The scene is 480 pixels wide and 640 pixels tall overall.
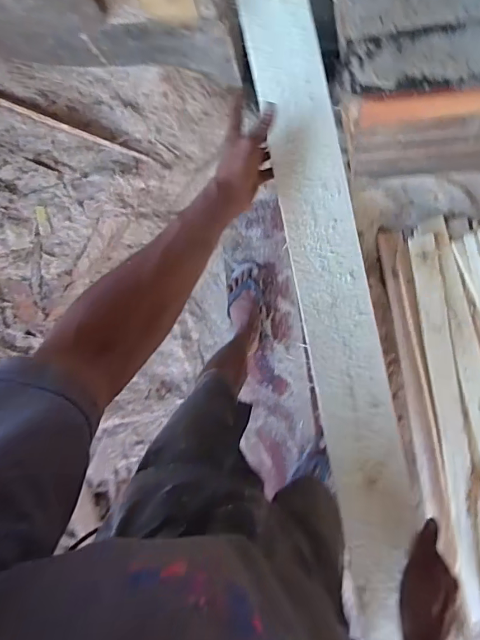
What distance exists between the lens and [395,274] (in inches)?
55.96

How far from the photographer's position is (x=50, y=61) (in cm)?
109.2

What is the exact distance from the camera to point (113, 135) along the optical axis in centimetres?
123.0

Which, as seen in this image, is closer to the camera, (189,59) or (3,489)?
(3,489)

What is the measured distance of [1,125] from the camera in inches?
45.58

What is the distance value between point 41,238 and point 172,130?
17.81 inches

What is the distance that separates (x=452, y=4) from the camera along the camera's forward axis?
2.269ft

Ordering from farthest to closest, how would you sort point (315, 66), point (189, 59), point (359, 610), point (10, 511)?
point (189, 59)
point (359, 610)
point (315, 66)
point (10, 511)

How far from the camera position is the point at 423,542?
0.58 metres

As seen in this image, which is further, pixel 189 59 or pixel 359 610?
pixel 189 59

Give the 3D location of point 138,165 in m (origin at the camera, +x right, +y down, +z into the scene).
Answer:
(-0.277, -0.457, 1.254)

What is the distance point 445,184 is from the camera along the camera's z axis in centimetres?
135.0

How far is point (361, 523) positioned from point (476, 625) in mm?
1179

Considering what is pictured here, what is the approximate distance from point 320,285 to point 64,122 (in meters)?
0.98

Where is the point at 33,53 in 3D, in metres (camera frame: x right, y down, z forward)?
(-0.491, -0.659, 1.051)

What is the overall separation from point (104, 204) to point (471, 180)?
3.815ft

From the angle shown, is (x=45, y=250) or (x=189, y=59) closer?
(x=189, y=59)

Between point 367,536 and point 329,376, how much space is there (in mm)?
194

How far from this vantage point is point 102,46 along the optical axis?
1019 millimetres

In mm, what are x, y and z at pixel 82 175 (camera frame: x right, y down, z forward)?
(-417, -417, 1244)

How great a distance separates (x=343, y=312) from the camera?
56.7 cm

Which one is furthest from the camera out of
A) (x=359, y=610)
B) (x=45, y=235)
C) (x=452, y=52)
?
(x=45, y=235)

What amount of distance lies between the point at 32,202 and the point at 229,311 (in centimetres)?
60.3
